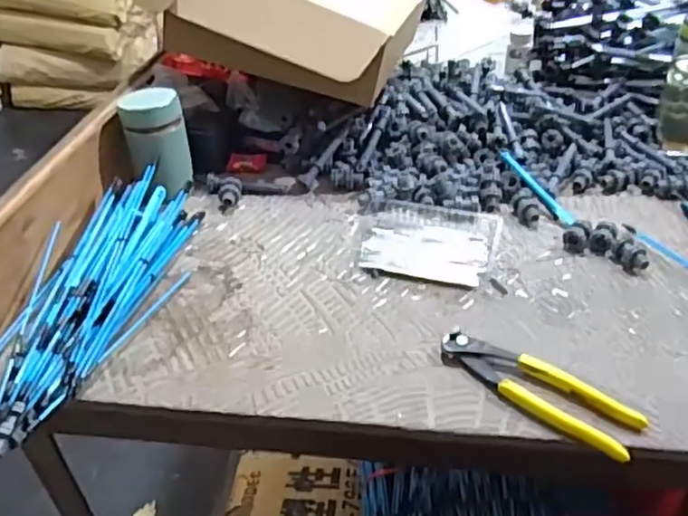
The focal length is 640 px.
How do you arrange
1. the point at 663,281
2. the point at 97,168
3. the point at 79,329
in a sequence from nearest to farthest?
the point at 79,329, the point at 663,281, the point at 97,168

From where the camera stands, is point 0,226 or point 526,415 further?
point 0,226

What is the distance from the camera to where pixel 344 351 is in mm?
553

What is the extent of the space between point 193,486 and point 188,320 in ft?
2.59

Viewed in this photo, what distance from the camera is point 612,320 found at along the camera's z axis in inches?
22.56

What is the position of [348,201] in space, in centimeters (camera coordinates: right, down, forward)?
(0.6, -6.5, 73.8)

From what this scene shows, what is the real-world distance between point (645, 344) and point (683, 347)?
0.03 meters

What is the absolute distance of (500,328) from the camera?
0.57m

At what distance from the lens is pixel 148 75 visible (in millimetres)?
759

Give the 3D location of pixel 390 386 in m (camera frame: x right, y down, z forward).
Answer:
(0.038, 0.104, 0.522)

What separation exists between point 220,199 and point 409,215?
213mm

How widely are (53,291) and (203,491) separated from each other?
80.3 centimetres

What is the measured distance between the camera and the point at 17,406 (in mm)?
481

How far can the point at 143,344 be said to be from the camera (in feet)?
1.86

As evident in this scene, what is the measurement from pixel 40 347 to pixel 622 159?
63.5 cm

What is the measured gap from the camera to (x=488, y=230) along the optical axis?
0.67 metres

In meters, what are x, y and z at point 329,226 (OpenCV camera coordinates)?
(-0.015, -0.034, 0.695)

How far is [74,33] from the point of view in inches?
91.14

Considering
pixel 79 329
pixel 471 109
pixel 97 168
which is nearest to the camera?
pixel 79 329

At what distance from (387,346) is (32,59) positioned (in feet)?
7.48

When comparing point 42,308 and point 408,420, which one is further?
point 42,308

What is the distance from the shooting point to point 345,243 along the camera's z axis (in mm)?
668

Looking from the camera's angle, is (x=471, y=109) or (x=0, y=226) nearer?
(x=0, y=226)
